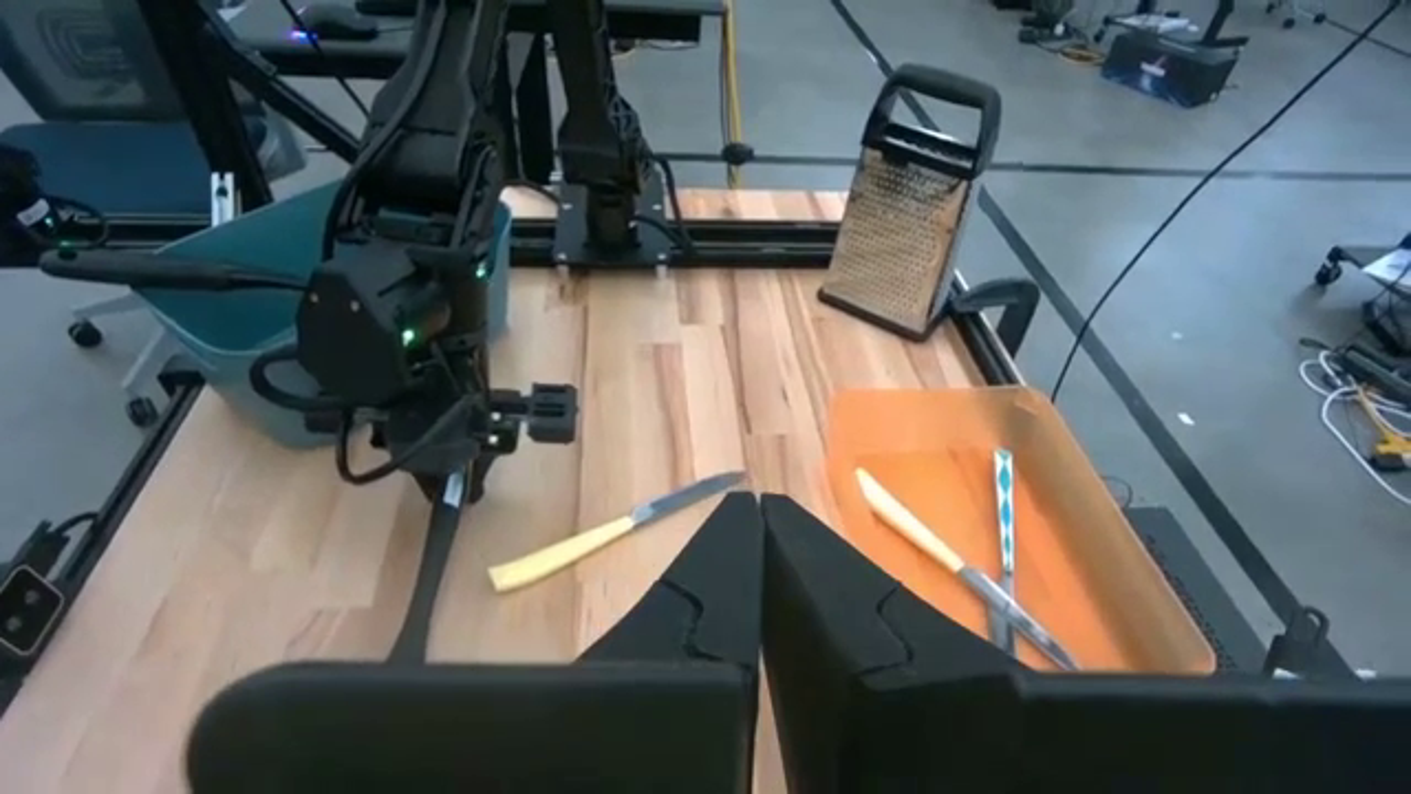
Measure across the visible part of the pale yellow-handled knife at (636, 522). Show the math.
True size ~ 21.4 cm
Endpoints: (492, 583), (744, 477)
Size in the image = sqrt((744 - 492)**2 + (583 - 477)**2) = 273 px
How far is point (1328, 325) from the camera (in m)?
2.342
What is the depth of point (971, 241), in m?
2.592
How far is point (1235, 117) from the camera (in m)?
3.630
